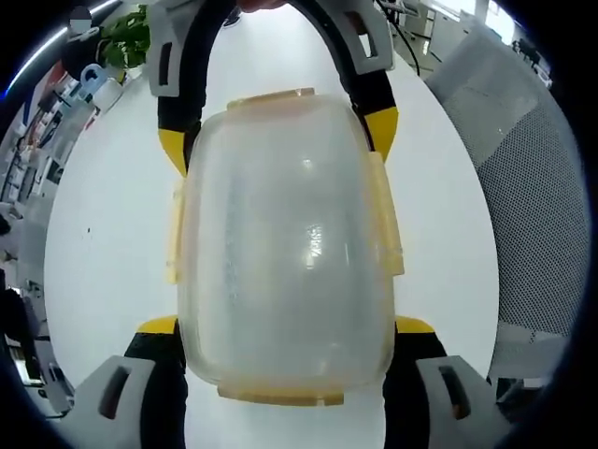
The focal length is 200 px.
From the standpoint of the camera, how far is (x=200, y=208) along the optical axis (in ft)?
0.334

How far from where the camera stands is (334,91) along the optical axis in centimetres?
20.3

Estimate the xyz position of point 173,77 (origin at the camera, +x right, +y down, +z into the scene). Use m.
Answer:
(-0.064, -0.079, 0.067)

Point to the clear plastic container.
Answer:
(285, 243)

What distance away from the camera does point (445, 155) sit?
0.163 meters

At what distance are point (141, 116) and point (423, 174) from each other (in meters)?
0.489

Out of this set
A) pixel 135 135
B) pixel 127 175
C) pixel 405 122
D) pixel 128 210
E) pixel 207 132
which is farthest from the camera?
pixel 135 135

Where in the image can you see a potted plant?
(126,37)

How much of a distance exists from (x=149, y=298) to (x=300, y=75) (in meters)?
0.341

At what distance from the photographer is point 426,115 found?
180mm

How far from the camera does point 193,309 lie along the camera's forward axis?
0.086m

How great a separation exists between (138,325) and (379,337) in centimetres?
24.9

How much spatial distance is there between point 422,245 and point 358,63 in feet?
0.479

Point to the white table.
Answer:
[103, 215]

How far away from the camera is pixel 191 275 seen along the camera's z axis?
9.1cm

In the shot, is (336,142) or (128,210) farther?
(128,210)

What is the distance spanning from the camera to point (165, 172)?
0.205m

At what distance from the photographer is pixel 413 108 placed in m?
0.184

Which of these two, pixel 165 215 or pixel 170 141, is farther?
pixel 165 215

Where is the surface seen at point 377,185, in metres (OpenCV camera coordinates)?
(0.042, -0.020, 0.092)

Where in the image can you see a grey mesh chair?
(537, 196)
